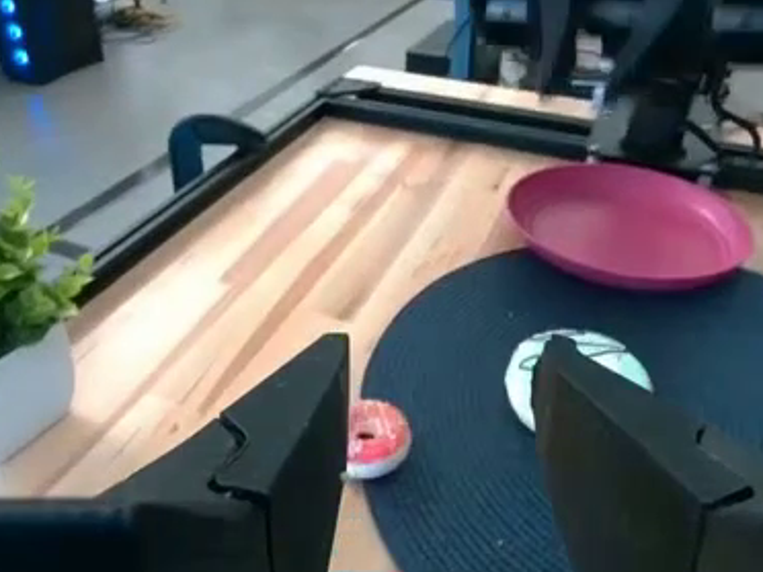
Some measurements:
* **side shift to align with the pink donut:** 20 millimeters left
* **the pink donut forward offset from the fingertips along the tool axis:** 239 millimeters
